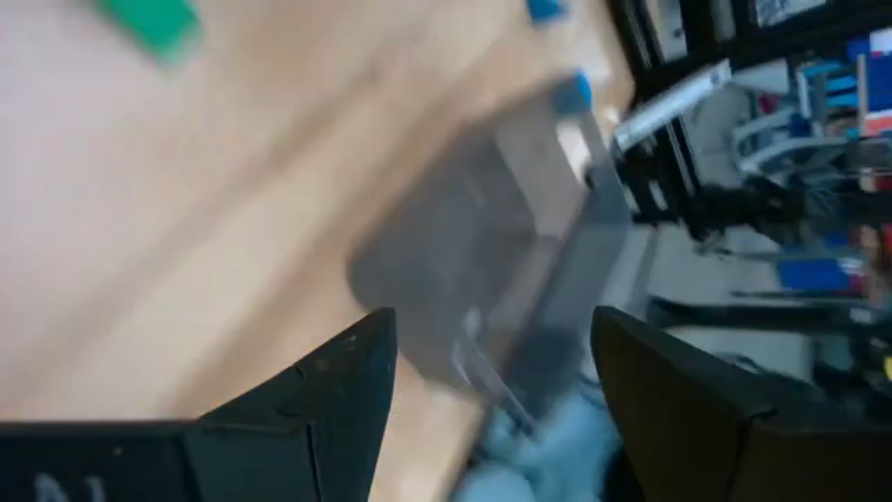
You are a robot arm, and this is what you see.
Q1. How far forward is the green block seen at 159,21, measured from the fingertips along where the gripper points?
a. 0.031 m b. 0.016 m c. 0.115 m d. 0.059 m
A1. c.

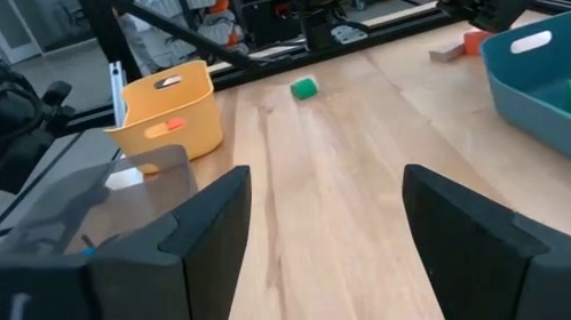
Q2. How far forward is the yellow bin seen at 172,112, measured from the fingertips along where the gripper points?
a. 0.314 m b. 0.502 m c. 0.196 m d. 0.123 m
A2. a.

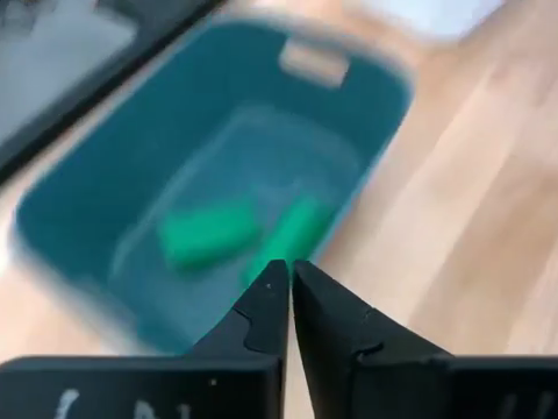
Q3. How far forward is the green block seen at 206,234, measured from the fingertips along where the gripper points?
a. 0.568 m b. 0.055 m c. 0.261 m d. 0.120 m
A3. d.

